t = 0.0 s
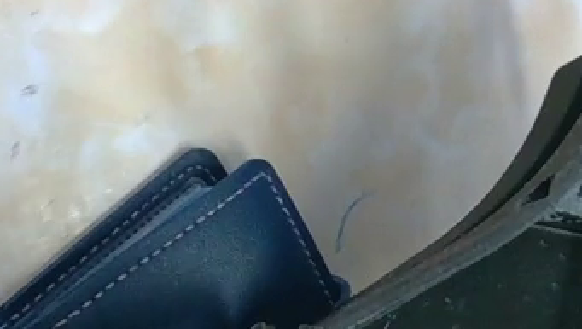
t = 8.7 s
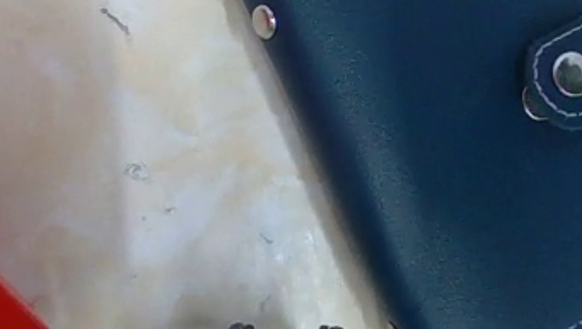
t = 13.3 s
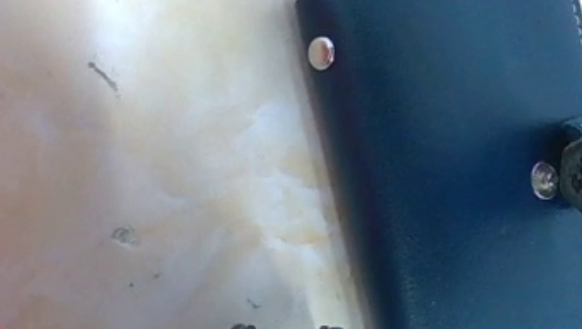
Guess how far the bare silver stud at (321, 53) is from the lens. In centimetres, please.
15.9 cm.

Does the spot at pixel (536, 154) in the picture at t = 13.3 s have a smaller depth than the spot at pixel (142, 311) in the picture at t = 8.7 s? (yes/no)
No.

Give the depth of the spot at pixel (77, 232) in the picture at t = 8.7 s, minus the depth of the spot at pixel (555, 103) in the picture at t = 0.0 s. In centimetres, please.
-3.1 cm.

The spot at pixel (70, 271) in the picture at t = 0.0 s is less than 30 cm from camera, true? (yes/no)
Yes.

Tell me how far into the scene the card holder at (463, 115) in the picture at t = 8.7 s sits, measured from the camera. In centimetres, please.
15.9 cm.

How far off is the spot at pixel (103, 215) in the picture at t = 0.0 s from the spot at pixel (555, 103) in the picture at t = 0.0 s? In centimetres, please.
10.8 cm.

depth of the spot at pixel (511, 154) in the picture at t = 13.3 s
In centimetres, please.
17.1 cm.

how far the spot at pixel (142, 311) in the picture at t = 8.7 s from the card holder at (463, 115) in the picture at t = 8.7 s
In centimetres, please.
7.9 cm.

